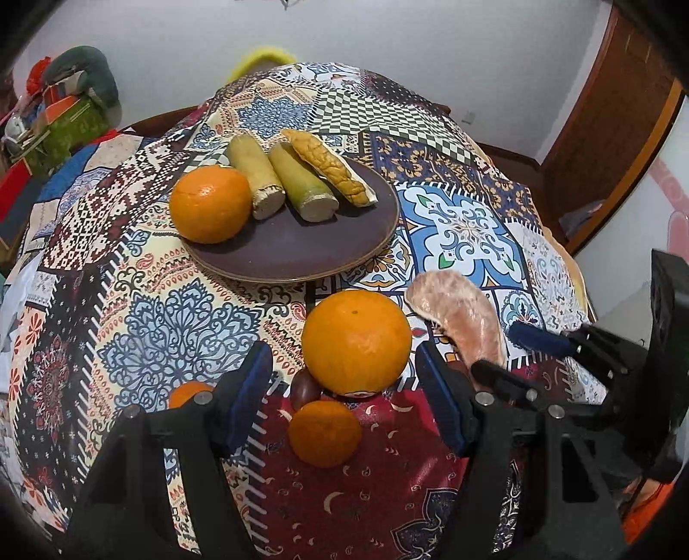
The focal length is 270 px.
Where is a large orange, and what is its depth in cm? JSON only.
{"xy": [355, 337], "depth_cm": 12.9}
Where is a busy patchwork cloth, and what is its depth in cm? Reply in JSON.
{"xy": [123, 319], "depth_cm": 14.1}
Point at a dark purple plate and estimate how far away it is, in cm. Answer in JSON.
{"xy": [278, 250], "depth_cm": 20.0}
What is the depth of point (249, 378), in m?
0.087
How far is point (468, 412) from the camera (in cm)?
6.7
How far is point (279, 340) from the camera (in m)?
0.166
